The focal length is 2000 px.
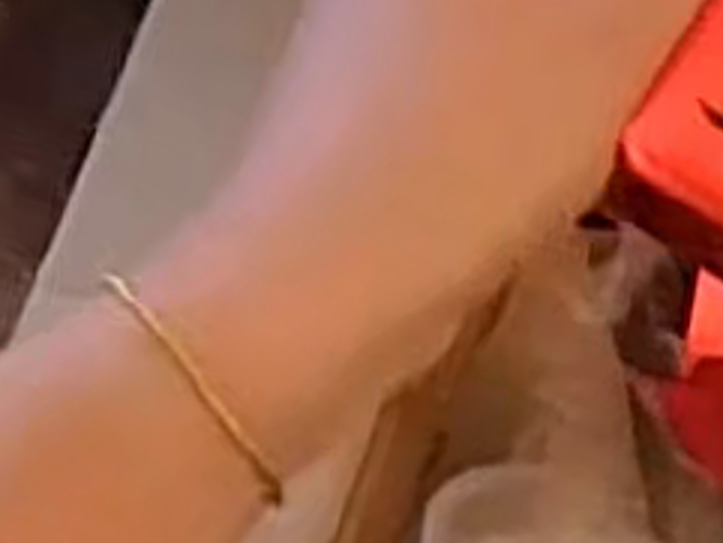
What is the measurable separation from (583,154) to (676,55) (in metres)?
0.023

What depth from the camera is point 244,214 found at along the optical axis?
0.980ft

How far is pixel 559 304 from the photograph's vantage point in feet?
2.056

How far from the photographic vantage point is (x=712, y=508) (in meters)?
0.614

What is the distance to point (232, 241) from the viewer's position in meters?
0.297

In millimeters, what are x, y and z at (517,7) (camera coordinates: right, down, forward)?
(24, -41, 311)

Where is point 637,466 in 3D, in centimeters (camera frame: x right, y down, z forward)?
(8.4, 5.9, 60.7)

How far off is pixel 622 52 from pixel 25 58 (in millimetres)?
613

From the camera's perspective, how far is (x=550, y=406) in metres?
0.581

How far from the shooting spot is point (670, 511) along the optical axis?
2.020 ft

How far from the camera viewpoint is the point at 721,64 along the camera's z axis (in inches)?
12.38

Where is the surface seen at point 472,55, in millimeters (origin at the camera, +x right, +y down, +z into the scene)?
(17, -33, 307)

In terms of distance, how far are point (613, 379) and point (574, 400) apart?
0.020m

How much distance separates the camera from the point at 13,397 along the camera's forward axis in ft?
0.958

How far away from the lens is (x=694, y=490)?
616 mm
